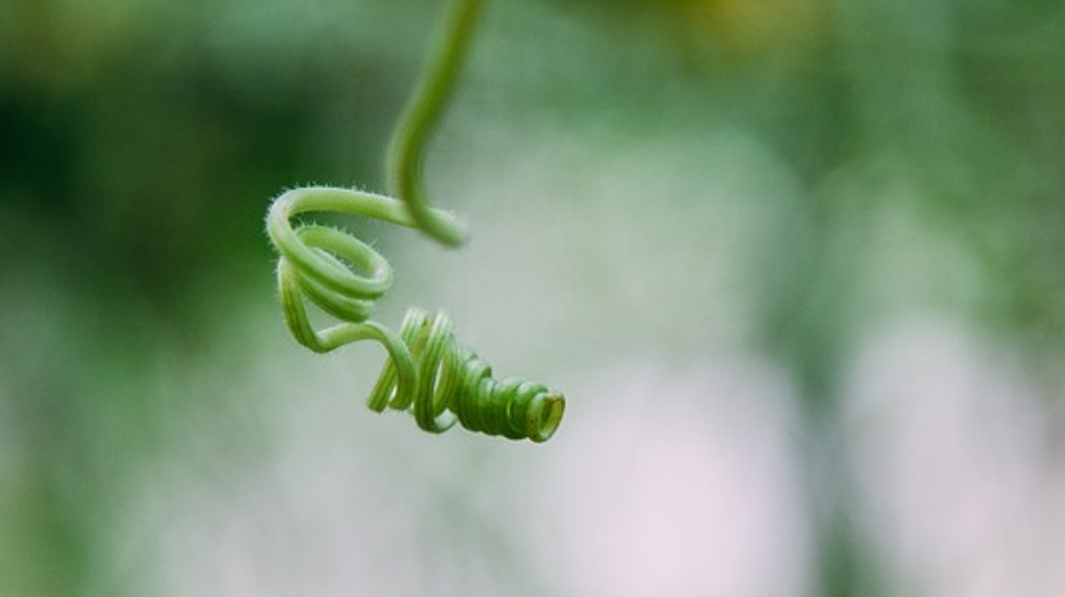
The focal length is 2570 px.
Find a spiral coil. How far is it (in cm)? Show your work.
Position in the image: (416, 340)
Edges: (270, 206), (540, 442)
Size in the image = √((540 − 270)² + (442 − 206)²) = 359 px
Actual size ≈ 3.0 cm
Depth = focal length × actual size ÷ size in the image = 2570 × 3.0 ÷ 359 = 21.5 cm
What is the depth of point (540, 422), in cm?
20.9
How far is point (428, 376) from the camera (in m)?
0.215
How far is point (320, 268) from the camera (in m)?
0.215
